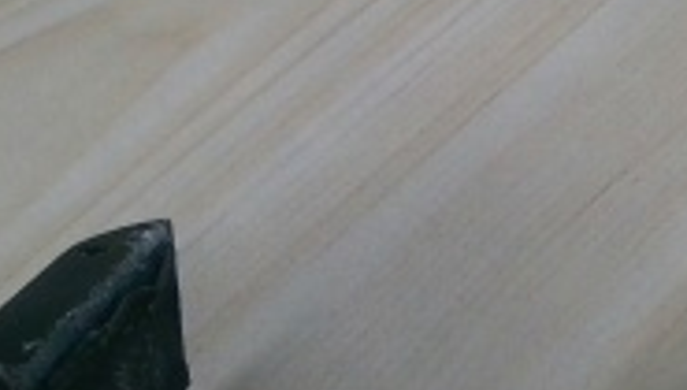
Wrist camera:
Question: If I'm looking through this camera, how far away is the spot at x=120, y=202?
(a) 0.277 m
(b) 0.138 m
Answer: (b)

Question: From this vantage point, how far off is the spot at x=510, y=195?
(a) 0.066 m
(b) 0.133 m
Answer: (b)

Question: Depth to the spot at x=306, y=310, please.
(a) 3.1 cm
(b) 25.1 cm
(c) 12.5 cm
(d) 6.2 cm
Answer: (c)

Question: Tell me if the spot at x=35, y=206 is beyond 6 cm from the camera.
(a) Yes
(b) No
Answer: (a)

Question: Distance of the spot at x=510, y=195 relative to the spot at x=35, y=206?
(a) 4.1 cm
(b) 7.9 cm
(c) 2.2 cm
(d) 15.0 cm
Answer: (b)

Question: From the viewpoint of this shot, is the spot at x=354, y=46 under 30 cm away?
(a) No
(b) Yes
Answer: (b)

